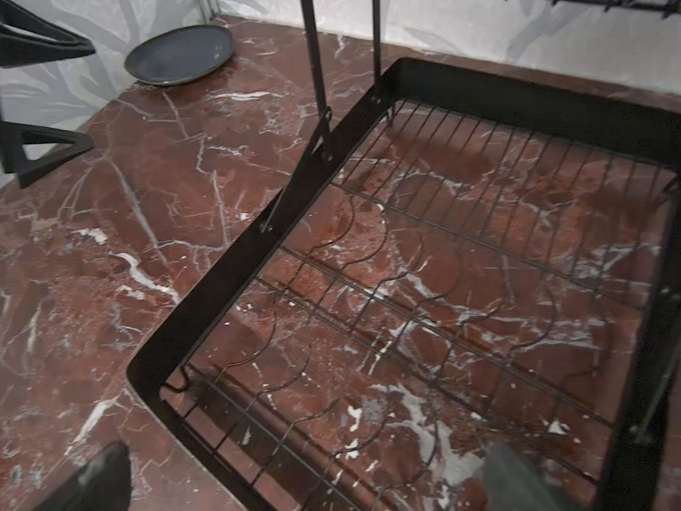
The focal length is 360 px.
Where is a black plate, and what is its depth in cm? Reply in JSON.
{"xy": [171, 60], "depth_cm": 62.3}
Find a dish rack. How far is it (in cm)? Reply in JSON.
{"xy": [451, 299], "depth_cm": 31.5}
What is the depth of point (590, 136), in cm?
34.4
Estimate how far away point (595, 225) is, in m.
0.328
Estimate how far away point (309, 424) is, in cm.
28.0
